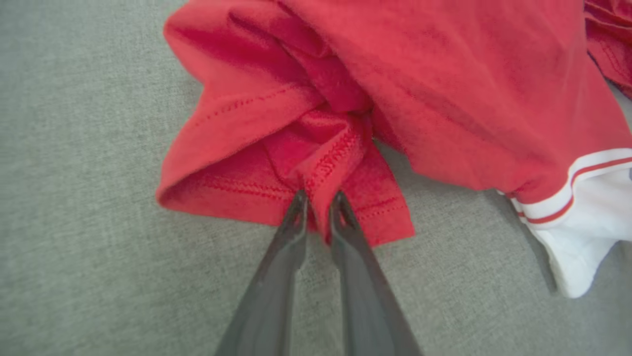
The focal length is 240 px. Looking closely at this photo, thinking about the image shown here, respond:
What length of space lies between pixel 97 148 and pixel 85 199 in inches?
0.88

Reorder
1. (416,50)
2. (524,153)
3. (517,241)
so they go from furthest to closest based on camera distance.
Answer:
1. (517,241)
2. (524,153)
3. (416,50)

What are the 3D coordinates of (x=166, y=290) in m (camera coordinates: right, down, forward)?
(-0.051, 0.042, 0.081)

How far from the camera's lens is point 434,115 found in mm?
83

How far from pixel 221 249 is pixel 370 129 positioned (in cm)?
7.7

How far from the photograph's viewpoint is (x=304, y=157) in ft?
0.336

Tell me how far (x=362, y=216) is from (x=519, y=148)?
71 mm

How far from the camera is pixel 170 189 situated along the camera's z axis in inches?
3.53

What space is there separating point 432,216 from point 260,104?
93mm

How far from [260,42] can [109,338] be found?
110 millimetres

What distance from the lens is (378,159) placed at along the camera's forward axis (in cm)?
11.1

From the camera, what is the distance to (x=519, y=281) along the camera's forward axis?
113 millimetres

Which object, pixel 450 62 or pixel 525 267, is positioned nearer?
pixel 450 62

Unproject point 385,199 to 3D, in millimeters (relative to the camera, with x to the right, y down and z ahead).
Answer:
(31, 12, 102)

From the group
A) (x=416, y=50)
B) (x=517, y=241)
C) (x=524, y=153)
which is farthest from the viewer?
(x=517, y=241)

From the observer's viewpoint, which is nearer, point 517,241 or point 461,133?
point 461,133

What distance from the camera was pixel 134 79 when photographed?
0.115 metres

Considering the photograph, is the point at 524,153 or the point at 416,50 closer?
the point at 416,50

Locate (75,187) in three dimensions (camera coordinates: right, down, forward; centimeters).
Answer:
(-9.2, 0.7, 8.9)

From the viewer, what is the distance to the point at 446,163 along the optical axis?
0.306 feet

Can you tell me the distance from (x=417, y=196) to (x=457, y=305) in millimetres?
50

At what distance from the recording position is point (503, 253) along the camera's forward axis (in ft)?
0.381

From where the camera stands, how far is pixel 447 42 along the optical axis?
75mm
